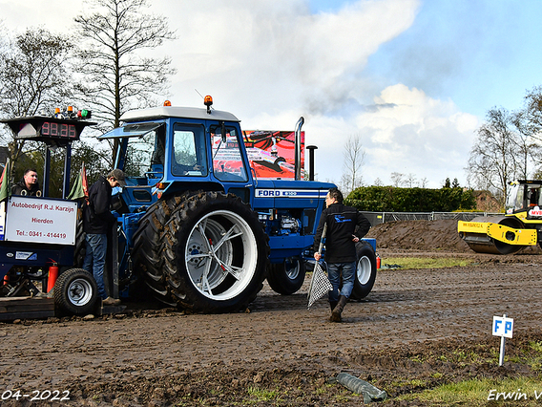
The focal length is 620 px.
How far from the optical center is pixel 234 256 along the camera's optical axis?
878 cm

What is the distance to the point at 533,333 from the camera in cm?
734

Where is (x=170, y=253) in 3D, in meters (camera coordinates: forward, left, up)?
(7.59, 1.22, -0.61)

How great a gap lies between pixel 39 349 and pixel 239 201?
3367mm

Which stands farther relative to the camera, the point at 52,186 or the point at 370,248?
the point at 52,186

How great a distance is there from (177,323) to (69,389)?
9.42 ft

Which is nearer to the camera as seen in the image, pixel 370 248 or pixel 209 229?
pixel 209 229

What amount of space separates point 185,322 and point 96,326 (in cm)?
104

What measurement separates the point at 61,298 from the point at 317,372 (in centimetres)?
339

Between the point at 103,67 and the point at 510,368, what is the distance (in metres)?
20.7

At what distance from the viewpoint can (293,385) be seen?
16.3ft

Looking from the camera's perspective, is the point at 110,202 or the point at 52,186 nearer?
the point at 110,202

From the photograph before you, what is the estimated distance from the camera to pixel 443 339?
6.89 metres

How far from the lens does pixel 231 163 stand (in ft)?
29.0

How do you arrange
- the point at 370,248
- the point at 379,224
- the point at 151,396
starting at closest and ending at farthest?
the point at 151,396, the point at 370,248, the point at 379,224

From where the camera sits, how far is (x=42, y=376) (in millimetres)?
4854

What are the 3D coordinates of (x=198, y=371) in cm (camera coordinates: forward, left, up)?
(520, 60, -139)

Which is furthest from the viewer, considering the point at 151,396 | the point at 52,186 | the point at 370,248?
the point at 52,186

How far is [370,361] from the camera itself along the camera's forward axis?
5815 millimetres

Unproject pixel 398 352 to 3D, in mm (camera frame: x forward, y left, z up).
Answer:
(6107, -1247, -1453)

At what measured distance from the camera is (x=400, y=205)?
36582 mm

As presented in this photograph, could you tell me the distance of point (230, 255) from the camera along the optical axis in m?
8.69

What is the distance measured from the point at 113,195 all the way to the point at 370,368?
13.6 ft
